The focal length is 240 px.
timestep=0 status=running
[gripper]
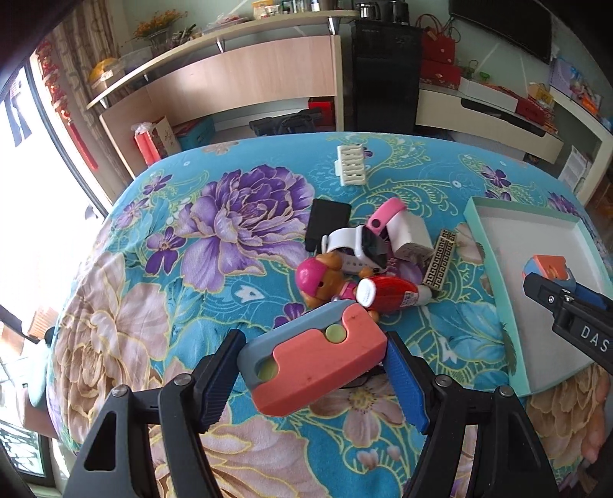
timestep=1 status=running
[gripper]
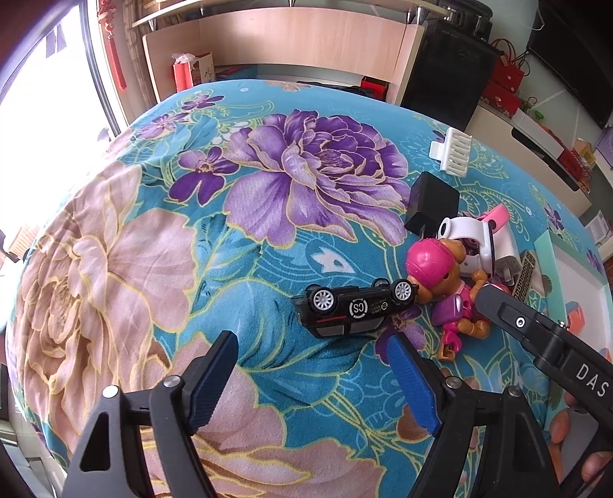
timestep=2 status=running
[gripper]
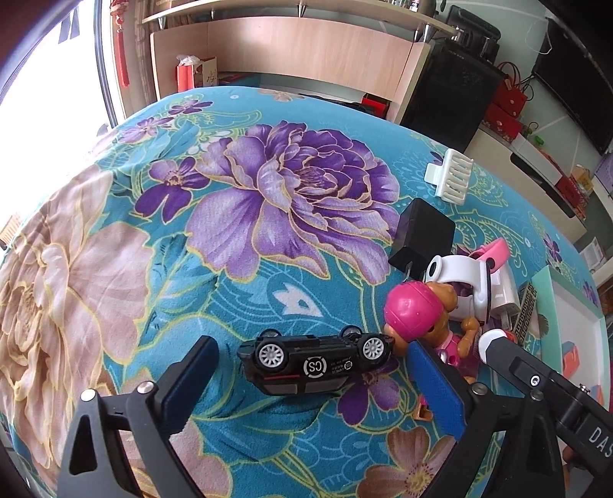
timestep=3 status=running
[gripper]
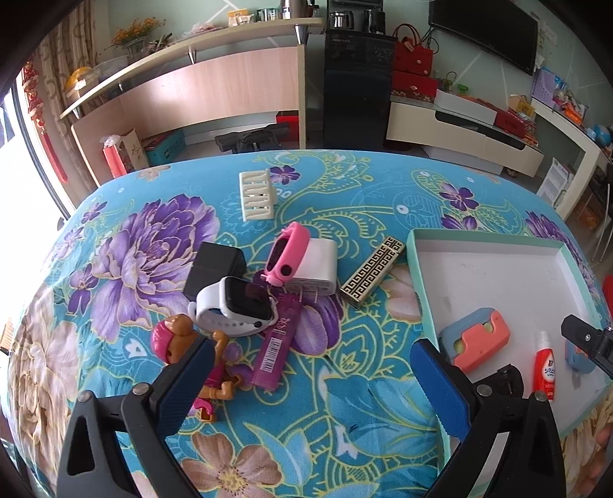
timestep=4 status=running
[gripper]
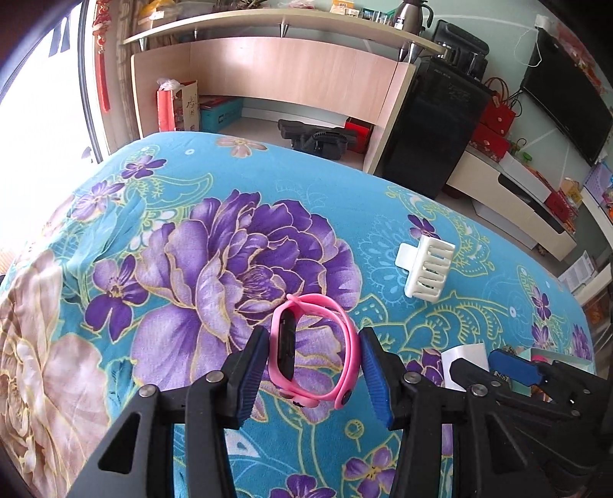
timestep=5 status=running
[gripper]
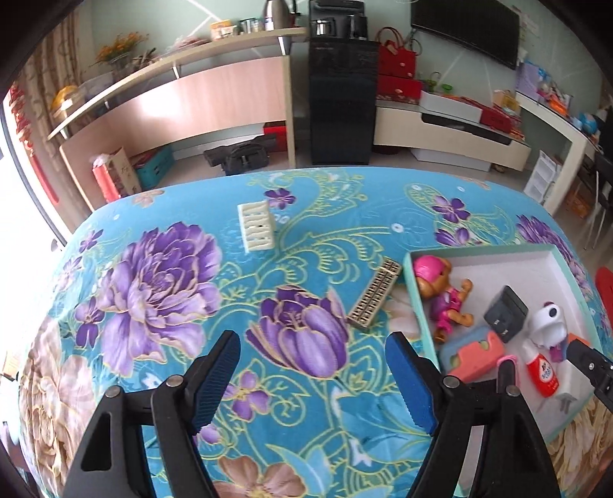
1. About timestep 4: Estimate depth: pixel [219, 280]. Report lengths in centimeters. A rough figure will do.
17
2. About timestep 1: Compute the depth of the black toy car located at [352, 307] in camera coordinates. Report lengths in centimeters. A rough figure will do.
12
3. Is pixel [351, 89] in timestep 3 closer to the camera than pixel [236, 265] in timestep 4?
No
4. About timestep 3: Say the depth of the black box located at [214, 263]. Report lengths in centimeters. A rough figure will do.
18
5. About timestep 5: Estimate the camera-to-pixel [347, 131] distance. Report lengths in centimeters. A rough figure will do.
105
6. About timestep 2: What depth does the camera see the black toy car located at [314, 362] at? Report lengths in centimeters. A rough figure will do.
9
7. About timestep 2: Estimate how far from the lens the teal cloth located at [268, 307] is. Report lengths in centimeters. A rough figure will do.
13
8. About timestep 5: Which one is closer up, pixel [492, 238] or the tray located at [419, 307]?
tray located at [419, 307]
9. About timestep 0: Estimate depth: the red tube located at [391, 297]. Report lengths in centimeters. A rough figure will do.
17
